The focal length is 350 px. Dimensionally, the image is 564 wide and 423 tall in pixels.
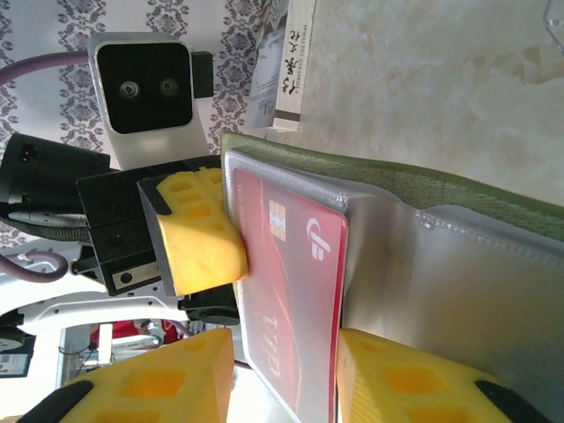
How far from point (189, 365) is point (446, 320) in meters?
0.055

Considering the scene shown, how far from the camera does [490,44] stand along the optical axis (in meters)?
0.223

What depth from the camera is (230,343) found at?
90 mm

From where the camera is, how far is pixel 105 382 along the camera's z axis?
0.207 ft

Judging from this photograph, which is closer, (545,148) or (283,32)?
(545,148)

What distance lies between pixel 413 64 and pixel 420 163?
8.7 centimetres

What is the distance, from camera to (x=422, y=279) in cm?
7.8

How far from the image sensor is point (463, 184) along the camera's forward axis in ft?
0.232

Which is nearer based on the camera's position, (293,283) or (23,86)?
(293,283)

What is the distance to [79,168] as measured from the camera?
22.7 cm

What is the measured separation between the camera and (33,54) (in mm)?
572

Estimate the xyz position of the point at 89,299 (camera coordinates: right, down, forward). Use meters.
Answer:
(-0.236, 0.103, 0.422)

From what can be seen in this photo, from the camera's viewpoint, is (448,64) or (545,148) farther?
(448,64)

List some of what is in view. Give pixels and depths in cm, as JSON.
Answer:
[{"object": "red credit card", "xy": [295, 273], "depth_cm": 10.4}]

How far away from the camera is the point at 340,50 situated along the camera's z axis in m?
0.416

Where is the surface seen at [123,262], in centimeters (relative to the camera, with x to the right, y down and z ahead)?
(-8.5, 2.5, 18.5)

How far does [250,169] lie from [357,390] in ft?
0.237

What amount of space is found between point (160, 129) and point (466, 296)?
163 millimetres
